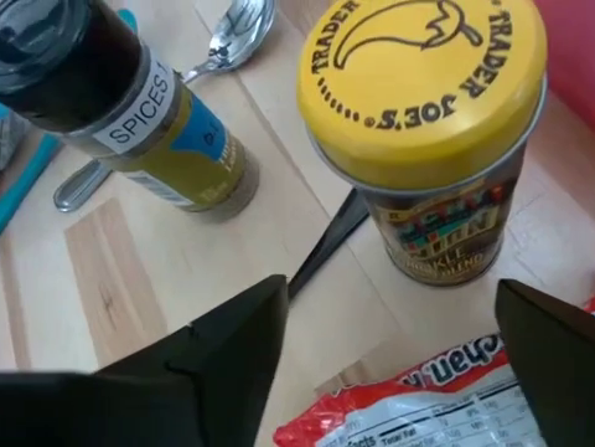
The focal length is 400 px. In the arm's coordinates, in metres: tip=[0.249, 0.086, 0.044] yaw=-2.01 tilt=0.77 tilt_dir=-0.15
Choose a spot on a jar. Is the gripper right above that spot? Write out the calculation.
Jar: at (436, 148)
Where the gripper would land: (422, 323)
Error right in the picture ~ 0.016 m
Error up in the picture ~ 0.013 m
Picture right, in the arm's axes = (cos(yaw), sin(yaw)) = (cos(-2.01), sin(-2.01)) = (-0.425, -0.905)
Picture up, in the arm's axes = (-sin(yaw), cos(yaw)) = (0.905, -0.425)
Move = error right * picture right + error up * picture up = 0.016 * (-0.425, -0.905) + 0.013 * (0.905, -0.425) = (0.005, -0.020) m
New position = tip + move = (0.249, 0.086) + (0.005, -0.020) = (0.254, 0.066) m
Length of the move = sqrt(0.005**2 + (-0.020)**2) = 0.021 m
Lined up (within 0.02 m)? 0.021 >= 0.02, so no
